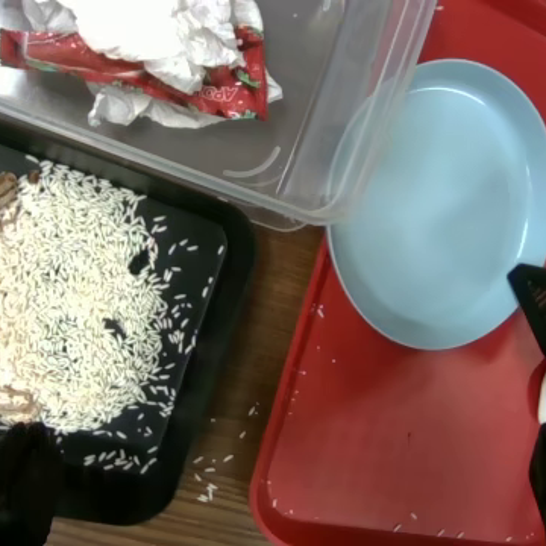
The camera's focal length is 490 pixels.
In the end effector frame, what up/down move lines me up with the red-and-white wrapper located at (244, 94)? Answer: 41 millimetres up
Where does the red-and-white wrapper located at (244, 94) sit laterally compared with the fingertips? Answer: 30 millimetres left
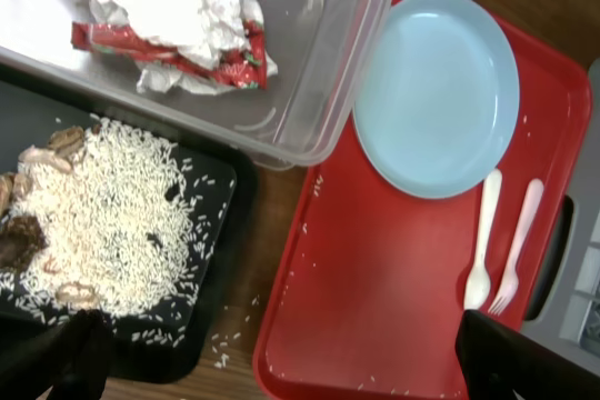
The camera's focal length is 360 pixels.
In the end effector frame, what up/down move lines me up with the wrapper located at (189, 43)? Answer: 60 millimetres up
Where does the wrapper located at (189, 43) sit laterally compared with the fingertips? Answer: 67 millimetres left
